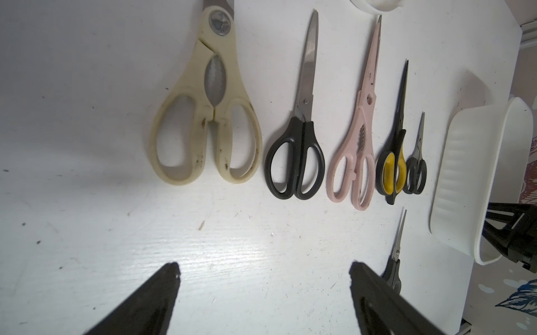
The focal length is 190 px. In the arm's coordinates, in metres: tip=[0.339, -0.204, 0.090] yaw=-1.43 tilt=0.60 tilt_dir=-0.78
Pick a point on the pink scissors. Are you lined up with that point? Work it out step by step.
Pink scissors: at (357, 151)
Going straight down, the gripper lands at: (223, 216)
Gap right in the picture ≈ 0.163 m
Gap up in the picture ≈ 0.048 m
Picture right, in the arm's axes = (cos(yaw), sin(yaw)) = (cos(-1.43), sin(-1.43)) = (0.140, -0.990)
Picture up, in the arm's axes = (-sin(yaw), cos(yaw)) = (0.990, 0.140)
Move = gap right * picture right + gap up * picture up = 0.163 * (0.140, -0.990) + 0.048 * (0.990, 0.140) = (0.070, -0.155) m
Target = tip + move = (0.339, -0.204) + (0.070, -0.155) = (0.409, -0.359) m
Length of the move = sqrt(0.070^2 + (-0.155)^2) = 0.170 m
Lined up (within 0.02 m)? 0.170 >= 0.02, so no
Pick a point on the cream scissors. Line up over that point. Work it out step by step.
Cream scissors: at (215, 42)
Going straight down, the gripper lands at: (223, 216)
Gap right in the picture ≈ -0.005 m
Gap up in the picture ≈ 0.127 m
Picture right, in the arm's axes = (cos(yaw), sin(yaw)) = (cos(-1.43), sin(-1.43)) = (0.140, -0.990)
Picture up, in the arm's axes = (-sin(yaw), cos(yaw)) = (0.990, 0.140)
Move = gap right * picture right + gap up * picture up = -0.005 * (0.140, -0.990) + 0.127 * (0.990, 0.140) = (0.125, 0.023) m
Target = tip + move = (0.339, -0.204) + (0.125, 0.023) = (0.464, -0.181) m
Length of the move = sqrt(0.125^2 + 0.023^2) = 0.127 m
Already lined up (within 0.02 m)? 0.127 >= 0.02, so no
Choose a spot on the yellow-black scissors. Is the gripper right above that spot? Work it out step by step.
Yellow-black scissors: at (390, 179)
Going straight down, the gripper lands at: (223, 216)
Gap right in the picture ≈ 0.220 m
Gap up in the picture ≈ 0.012 m
Picture right, in the arm's axes = (cos(yaw), sin(yaw)) = (cos(-1.43), sin(-1.43)) = (0.140, -0.990)
Picture up, in the arm's axes = (-sin(yaw), cos(yaw)) = (0.990, 0.140)
Move = gap right * picture right + gap up * picture up = 0.220 * (0.140, -0.990) + 0.012 * (0.990, 0.140) = (0.043, -0.216) m
Target = tip + move = (0.339, -0.204) + (0.043, -0.216) = (0.382, -0.420) m
Length of the move = sqrt(0.043^2 + (-0.216)^2) = 0.220 m
Lined up (within 0.02 m)? 0.220 >= 0.02, so no
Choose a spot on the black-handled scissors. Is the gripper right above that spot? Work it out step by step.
Black-handled scissors: at (416, 166)
Going straight down, the gripper lands at: (223, 216)
Gap right in the picture ≈ 0.295 m
Gap up in the picture ≈ 0.023 m
Picture right, in the arm's axes = (cos(yaw), sin(yaw)) = (cos(-1.43), sin(-1.43)) = (0.140, -0.990)
Picture up, in the arm's axes = (-sin(yaw), cos(yaw)) = (0.990, 0.140)
Move = gap right * picture right + gap up * picture up = 0.295 * (0.140, -0.990) + 0.023 * (0.990, 0.140) = (0.064, -0.289) m
Target = tip + move = (0.339, -0.204) + (0.064, -0.289) = (0.403, -0.493) m
Length of the move = sqrt(0.064^2 + (-0.289)^2) = 0.296 m
Lined up (within 0.02 m)? 0.296 >= 0.02, so no
